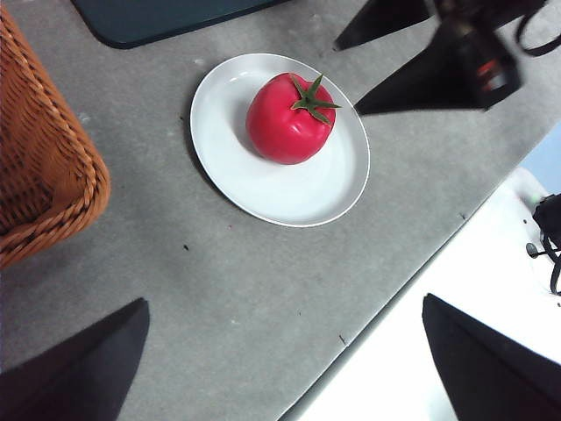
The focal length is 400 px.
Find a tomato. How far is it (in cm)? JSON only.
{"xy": [290, 119], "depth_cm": 34.0}
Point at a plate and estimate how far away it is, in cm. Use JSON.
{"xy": [281, 197], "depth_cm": 37.9}
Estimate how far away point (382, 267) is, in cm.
40.1
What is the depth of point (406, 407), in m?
0.36
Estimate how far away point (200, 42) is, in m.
0.41
